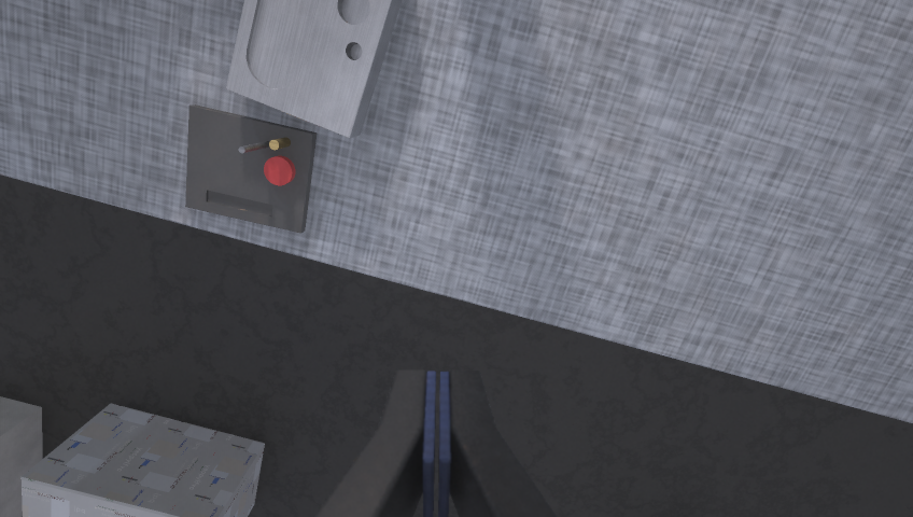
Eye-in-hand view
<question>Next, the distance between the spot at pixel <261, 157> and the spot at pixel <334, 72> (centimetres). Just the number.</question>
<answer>10.2</answer>
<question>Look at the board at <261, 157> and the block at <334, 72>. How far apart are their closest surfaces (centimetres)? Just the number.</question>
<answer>1.2</answer>
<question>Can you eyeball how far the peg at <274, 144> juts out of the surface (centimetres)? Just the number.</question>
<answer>2.4</answer>
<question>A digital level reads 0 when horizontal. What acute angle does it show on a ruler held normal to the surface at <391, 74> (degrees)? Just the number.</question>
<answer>90</answer>
